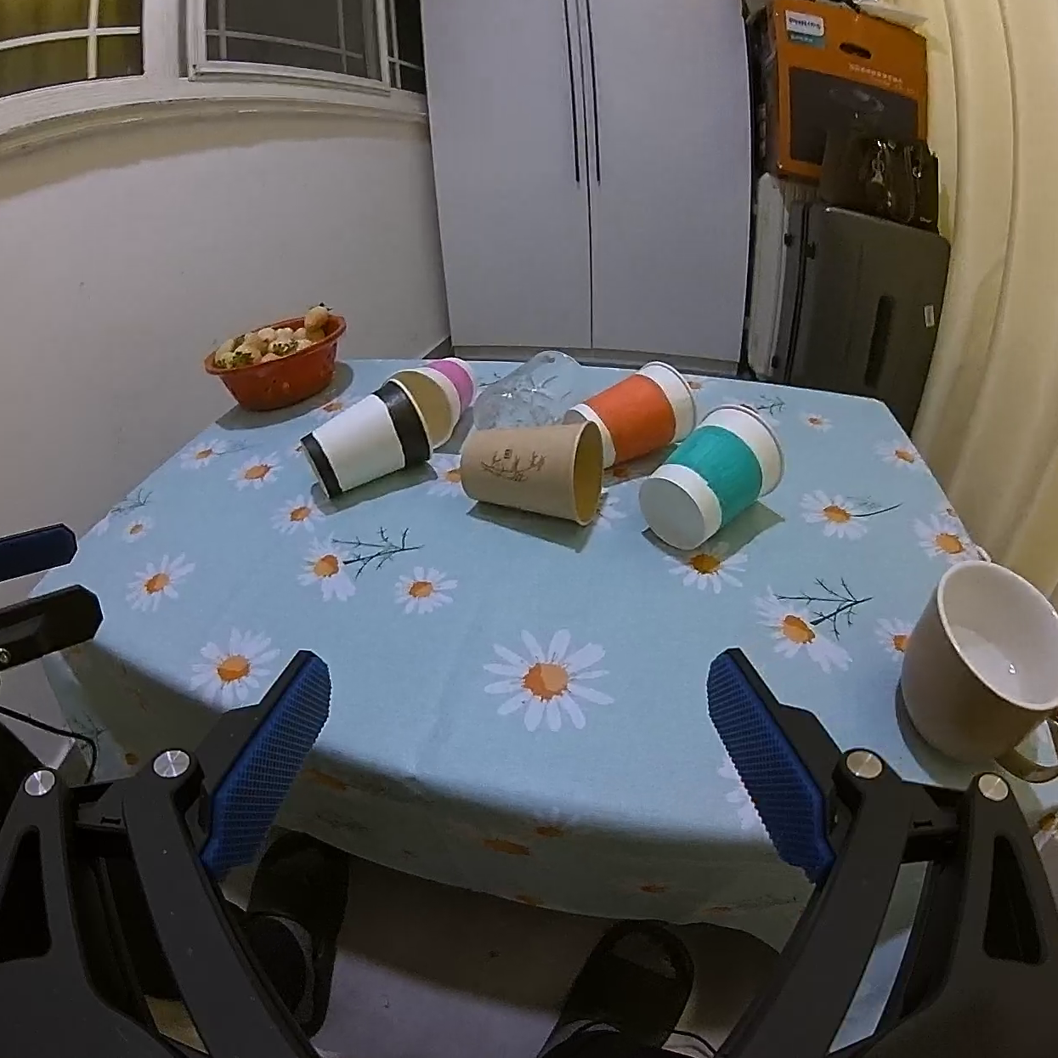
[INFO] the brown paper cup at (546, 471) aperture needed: 55 mm
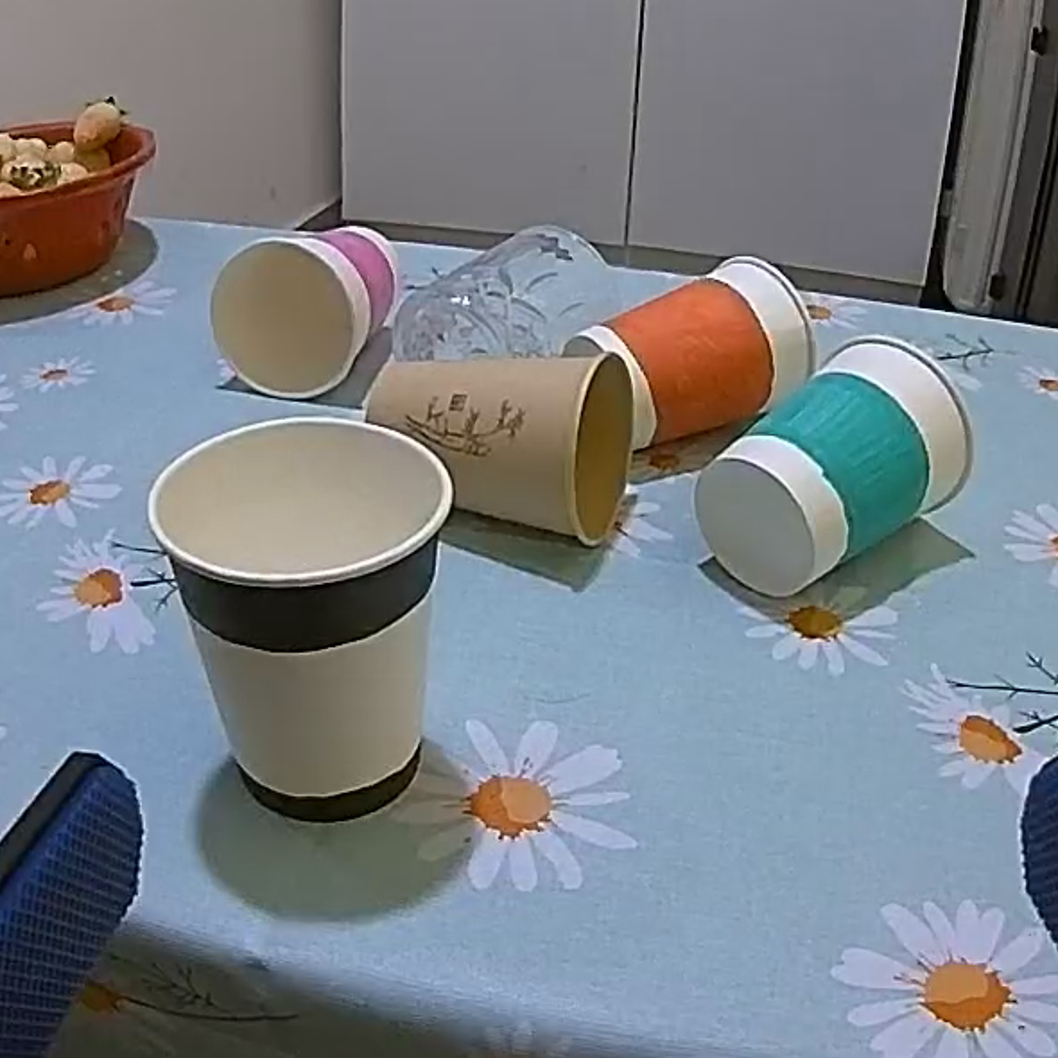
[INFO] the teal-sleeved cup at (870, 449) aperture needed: 60 mm
